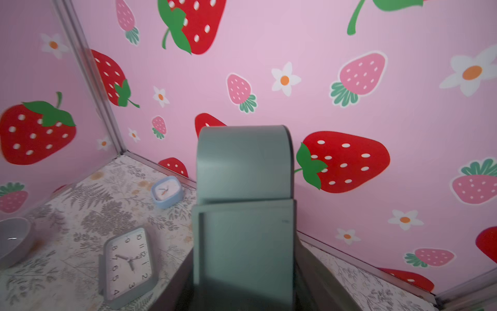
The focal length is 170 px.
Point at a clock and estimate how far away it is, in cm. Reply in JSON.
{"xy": [128, 276], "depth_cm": 42.2}
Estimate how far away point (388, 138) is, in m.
0.347
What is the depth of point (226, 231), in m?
0.072
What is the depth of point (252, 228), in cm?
7.2
